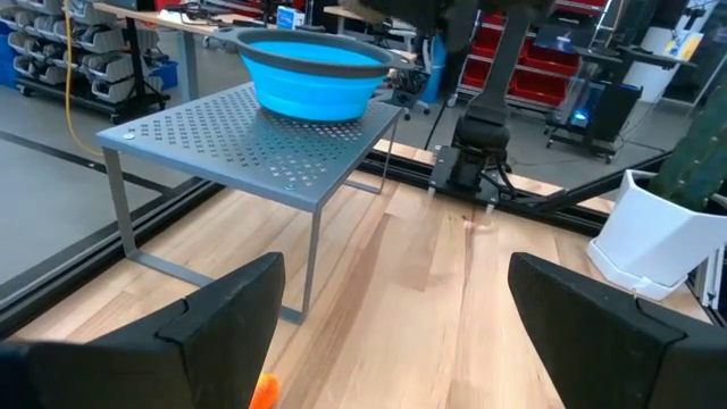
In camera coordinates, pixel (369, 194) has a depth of 24.7 in.
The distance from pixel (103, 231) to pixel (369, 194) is 64.2 in.
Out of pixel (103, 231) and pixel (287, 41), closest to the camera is pixel (287, 41).
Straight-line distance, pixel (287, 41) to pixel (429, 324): 16.8 in.
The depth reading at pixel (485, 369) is 14.6 in.
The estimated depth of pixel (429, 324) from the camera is 16.1 in.
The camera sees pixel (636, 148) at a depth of 142.2 in.
